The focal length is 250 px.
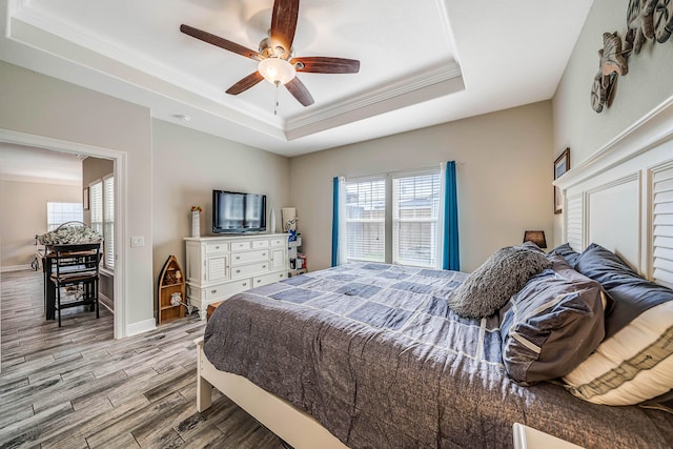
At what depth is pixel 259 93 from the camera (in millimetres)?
3029

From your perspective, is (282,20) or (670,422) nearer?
(670,422)

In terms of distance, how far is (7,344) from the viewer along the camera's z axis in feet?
8.38

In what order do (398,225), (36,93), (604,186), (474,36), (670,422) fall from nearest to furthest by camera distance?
(670,422), (604,186), (474,36), (36,93), (398,225)

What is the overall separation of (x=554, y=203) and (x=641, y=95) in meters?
1.90

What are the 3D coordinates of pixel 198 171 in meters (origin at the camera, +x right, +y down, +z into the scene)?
(-2.01, -0.76, 3.68)

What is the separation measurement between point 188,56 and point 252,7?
3.15 feet

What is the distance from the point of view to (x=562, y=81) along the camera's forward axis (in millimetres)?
2346

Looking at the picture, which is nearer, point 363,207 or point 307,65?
point 307,65

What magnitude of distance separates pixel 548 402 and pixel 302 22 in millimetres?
2624

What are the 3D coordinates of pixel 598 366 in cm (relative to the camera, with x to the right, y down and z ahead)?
(79, 43, 76)

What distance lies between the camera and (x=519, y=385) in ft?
2.71

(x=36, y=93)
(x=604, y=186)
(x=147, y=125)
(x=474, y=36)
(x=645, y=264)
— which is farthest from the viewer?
(x=147, y=125)

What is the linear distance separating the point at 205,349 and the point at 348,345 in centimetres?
108

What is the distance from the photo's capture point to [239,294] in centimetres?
178

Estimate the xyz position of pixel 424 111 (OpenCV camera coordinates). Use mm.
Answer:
(1042, -1335, 3004)

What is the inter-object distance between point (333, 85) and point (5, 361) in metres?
4.09

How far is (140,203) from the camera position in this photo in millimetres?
2914

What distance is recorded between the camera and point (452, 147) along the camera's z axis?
10.9 feet

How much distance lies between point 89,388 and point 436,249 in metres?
3.68

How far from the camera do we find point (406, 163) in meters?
3.72

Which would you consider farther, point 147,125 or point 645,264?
point 147,125

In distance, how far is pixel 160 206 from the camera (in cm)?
332
